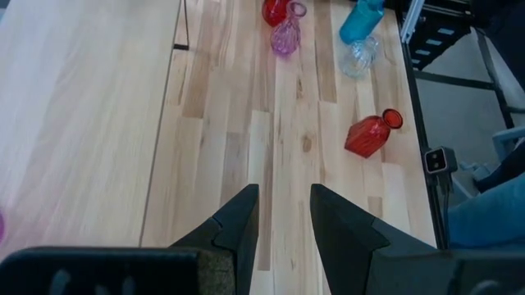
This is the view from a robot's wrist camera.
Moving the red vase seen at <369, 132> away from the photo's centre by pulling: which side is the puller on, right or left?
Right.
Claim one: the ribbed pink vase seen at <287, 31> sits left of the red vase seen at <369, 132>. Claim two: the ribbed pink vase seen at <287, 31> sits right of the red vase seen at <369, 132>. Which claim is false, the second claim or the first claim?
The second claim.
